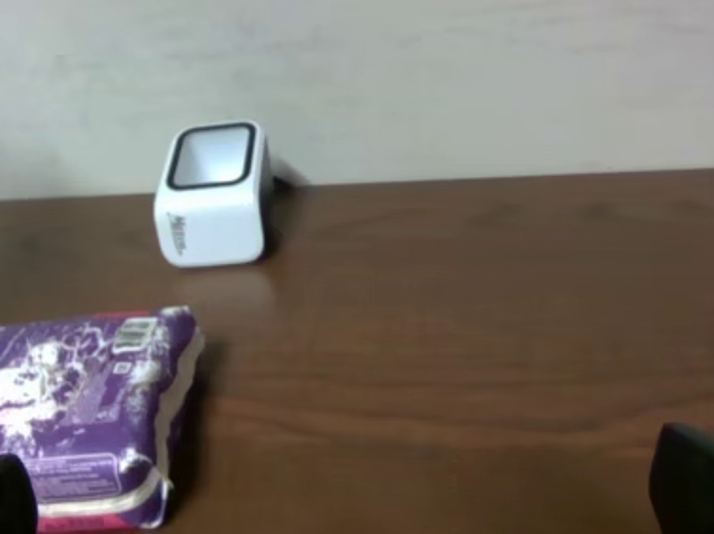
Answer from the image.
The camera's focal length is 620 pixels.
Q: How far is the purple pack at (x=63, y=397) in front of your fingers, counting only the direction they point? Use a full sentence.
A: Along the tool axis, the purple pack at (x=63, y=397) sits beyond the tool tip by 17.3 cm.
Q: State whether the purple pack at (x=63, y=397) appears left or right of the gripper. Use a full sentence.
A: The purple pack at (x=63, y=397) is positioned to the gripper's left.
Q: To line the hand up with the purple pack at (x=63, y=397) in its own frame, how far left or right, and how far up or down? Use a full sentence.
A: The sideways and vertical offset from the gripper's axis to the purple pack at (x=63, y=397) is 12.9 cm to the left and 10.9 cm down.
